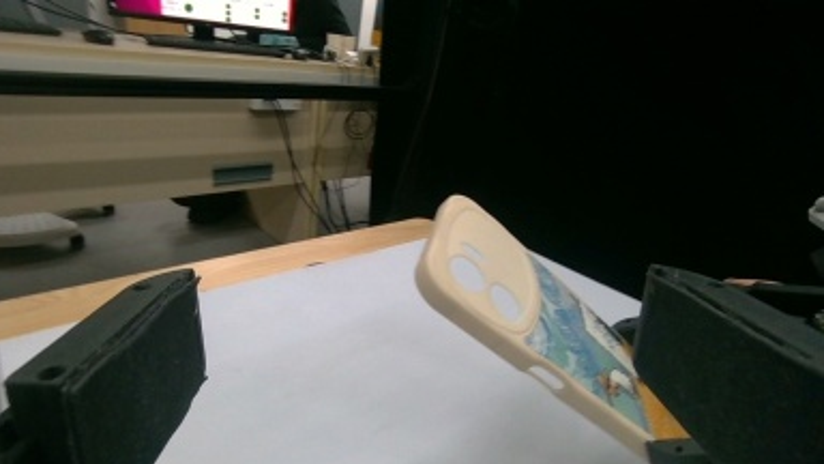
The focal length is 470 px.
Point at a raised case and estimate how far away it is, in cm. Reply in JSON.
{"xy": [526, 323], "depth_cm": 20.1}
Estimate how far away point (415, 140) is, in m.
1.50
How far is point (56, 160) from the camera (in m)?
1.22
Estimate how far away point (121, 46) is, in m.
1.27
